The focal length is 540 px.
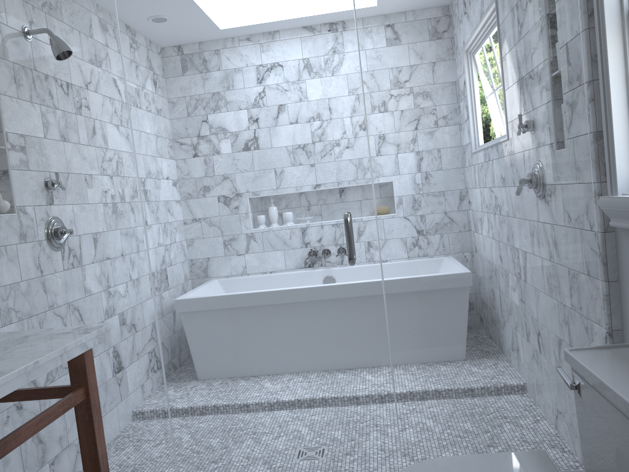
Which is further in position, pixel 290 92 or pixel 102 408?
pixel 290 92

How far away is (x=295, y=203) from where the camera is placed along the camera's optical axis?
20.2 ft

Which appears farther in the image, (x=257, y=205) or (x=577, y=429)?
(x=257, y=205)

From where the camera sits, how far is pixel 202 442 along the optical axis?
13.7 ft

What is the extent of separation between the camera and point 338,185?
6094 millimetres

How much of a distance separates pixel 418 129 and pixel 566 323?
2.94m

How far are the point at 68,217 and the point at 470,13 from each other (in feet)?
15.7

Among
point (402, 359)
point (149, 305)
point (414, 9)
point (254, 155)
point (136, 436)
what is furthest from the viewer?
point (414, 9)

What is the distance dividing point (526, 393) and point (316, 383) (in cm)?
179

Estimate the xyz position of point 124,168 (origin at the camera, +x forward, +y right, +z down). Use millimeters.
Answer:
(5623, -1962, -694)

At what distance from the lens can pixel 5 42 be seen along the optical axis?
5.34 metres

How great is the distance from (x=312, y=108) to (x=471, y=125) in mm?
1818

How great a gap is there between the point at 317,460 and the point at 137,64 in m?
4.85

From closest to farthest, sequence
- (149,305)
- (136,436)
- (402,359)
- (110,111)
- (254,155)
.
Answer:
1. (136,436)
2. (402,359)
3. (149,305)
4. (110,111)
5. (254,155)

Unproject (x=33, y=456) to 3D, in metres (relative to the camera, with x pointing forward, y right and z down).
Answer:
(4.19, -2.16, 1.70)

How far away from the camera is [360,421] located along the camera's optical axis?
13.6ft

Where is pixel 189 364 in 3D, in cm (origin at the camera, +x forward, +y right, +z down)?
(544, -125, 128)

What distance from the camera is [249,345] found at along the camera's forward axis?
4952mm

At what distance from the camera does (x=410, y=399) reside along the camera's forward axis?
442 cm

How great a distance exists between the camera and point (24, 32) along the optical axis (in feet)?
17.9

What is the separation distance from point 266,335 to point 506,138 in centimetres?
292

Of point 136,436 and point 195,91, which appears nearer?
point 136,436

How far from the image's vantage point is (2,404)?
419cm
